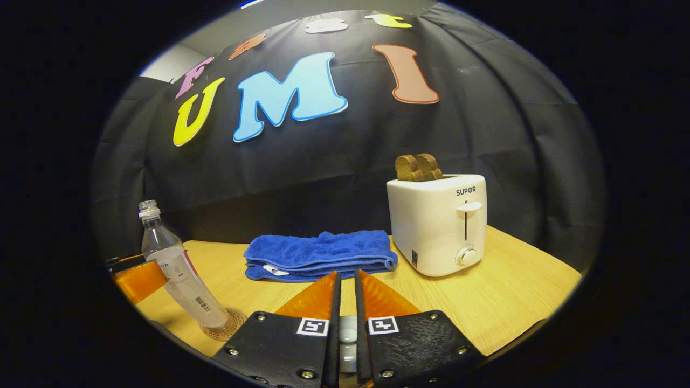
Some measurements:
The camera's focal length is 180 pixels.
Q: I'd like the distance from the camera to the white toaster. Roughly is fine.
A: 0.20 metres
Q: Depth estimate for point 395,95, please. Roughly is fine.
A: 0.38 metres
Q: Camera-to-point 446,250 range? Roughly is fine.
A: 0.20 metres
